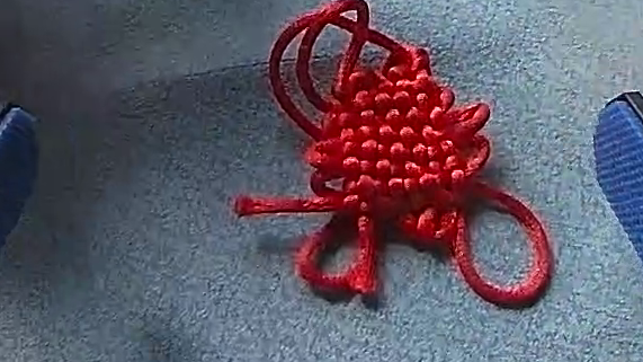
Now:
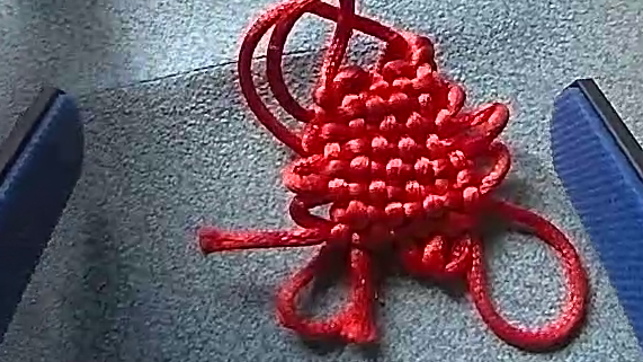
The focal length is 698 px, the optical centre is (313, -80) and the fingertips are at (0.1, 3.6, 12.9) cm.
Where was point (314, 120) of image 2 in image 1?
[333, 110]
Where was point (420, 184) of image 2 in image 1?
[417, 165]
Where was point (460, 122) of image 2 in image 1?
[449, 117]
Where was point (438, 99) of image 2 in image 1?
[433, 98]
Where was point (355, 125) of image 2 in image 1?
[366, 115]
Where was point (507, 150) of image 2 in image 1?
[487, 142]
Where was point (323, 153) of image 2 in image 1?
[339, 137]
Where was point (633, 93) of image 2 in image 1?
[593, 103]
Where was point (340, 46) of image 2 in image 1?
[354, 52]
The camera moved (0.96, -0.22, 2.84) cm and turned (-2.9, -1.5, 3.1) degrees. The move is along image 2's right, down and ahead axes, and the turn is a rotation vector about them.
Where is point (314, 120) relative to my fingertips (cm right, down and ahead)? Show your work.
Match in image 1: (333, 110)
Lens distortion: small
With the camera's turn undone = (333, 110) rotated by (2.9, 1.5, -3.1) degrees = (360, 71)
Disparity in y = 71 - 120 = -49 px
Pixels from centre = 71 - (-80) = 151 px
Depth = (focal length * move down - pixels from centre * move ahead) / disparity = (698 * (-0.22) - 151 * 2.84) / (-49) = (-153.56 - 428.84) / (-49) = -582.4 / (-49) = 11.9 cm
Right of the camera = (x - centre x) * depth / focal length = (314 - 313) * 11.9 / 698 = 0.0 cm
Down from the camera = (y - centre y) * depth / focal length = (120 - (-80)) * 11.9 / 698 = 3.4 cm
Offset = (right, down, depth) - fingertips = (0.0, 3.4, 11.9) - (0.1, 3.6, 12.9) = (-0.1, -0.2, -1.0) cm
If I closed now, would that point be between the fingertips? yes
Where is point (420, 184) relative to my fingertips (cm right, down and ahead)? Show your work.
Match in image 1: (417, 165)
Lens distortion: large, but it mostly cancels out here
With the camera's turn undone = (417, 165) rotated by (2.9, 1.5, -3.1) degrees = (446, 121)
Disparity in y = 121 - 184 = -63 px
Pixels from centre = 121 - (-80) = 201 px
Depth = (focal length * move down - pixels from centre * move ahead) / disparity = (698 * (-0.22) - 201 * 2.84) / (-63) = (-153.56 - 570.84) / (-63) = -724.4 / (-63) = 11.5 cm
Right of the camera ≈ 1.9 cm
Down from the camera ≈ 4.6 cm
Offset = (right, down, depth) - fingertips = (1.9, 4.6, 11.5) - (0.1, 3.6, 12.9) = (1.8, 1.0, -1.4) cm
If I closed now, would that point be between the fingertips? yes
